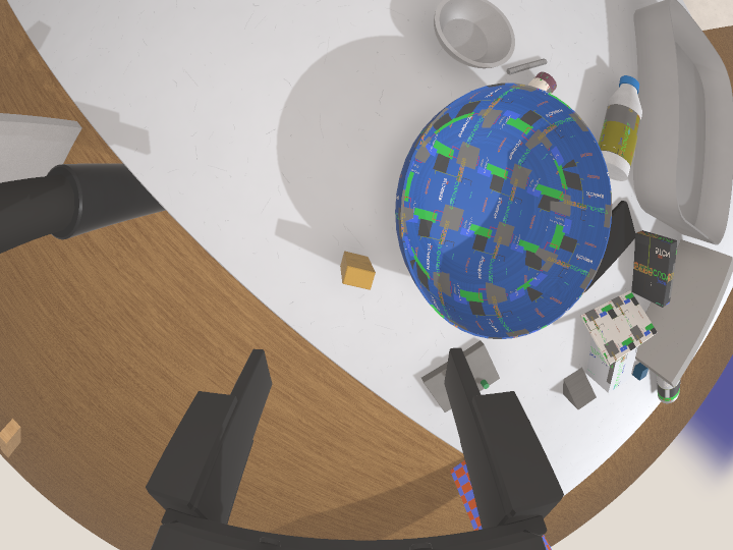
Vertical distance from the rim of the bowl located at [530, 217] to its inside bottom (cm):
8.3 centimetres
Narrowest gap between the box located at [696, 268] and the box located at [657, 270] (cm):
7.0 centimetres
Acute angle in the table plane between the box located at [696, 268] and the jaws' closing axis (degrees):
56°
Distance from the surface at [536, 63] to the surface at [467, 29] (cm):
8.9 centimetres
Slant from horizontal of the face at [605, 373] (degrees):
90°
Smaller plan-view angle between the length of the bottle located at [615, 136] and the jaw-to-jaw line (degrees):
67°
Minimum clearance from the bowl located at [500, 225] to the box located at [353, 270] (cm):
2.5 centimetres
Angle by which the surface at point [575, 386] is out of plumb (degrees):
40°
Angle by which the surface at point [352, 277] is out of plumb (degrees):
90°
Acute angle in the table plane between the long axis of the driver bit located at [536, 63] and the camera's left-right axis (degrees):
28°
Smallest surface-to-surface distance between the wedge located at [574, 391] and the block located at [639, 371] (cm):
17.7 centimetres
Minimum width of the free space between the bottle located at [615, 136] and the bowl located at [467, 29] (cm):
16.0 centimetres
